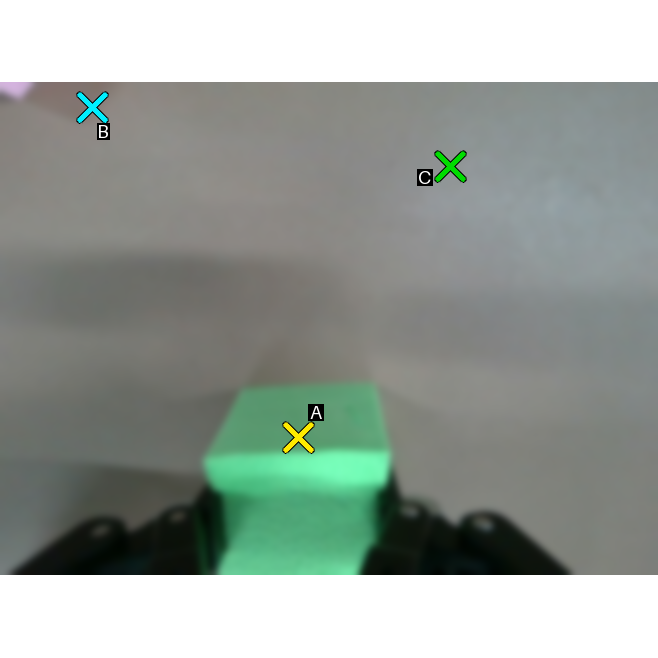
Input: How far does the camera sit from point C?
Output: approx. 6.3 in
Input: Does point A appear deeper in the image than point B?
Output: no
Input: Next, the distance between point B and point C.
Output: approx. 5.8 in
